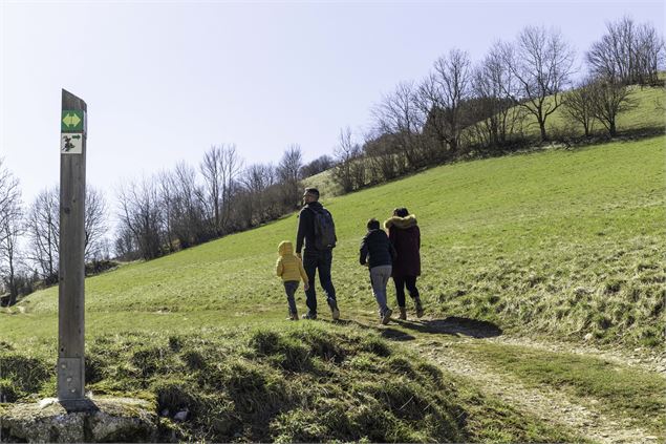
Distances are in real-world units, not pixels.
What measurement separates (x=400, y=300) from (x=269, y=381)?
7.38 meters

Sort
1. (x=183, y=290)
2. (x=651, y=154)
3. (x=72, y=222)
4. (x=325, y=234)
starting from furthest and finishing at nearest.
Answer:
(x=651, y=154), (x=183, y=290), (x=325, y=234), (x=72, y=222)

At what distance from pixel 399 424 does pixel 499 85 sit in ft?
263

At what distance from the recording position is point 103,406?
4457mm

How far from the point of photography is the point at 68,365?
4.53 m

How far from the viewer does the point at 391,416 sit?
5477 millimetres

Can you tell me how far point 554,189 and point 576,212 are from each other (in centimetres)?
1412

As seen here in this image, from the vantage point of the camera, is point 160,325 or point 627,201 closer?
point 160,325

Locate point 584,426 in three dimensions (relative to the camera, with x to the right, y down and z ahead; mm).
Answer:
(2967, 2410, 6129)

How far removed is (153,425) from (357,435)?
6.41 ft

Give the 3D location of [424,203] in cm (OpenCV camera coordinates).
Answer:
(829, -171, 4722)

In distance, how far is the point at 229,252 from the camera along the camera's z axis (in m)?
48.3

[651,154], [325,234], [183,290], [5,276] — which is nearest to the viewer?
[325,234]

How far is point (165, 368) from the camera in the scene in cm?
555

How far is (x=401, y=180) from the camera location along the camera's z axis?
72.0 metres

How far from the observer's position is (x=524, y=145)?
67125mm

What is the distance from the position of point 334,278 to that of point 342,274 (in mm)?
840

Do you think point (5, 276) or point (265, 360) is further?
point (5, 276)

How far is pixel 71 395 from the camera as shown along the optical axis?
14.8 ft

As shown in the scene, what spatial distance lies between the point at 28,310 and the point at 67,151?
130 ft

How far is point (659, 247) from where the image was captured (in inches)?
470

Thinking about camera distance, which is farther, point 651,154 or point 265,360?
point 651,154

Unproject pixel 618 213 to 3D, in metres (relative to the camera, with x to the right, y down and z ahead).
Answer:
(11.69, -0.34, 21.31)
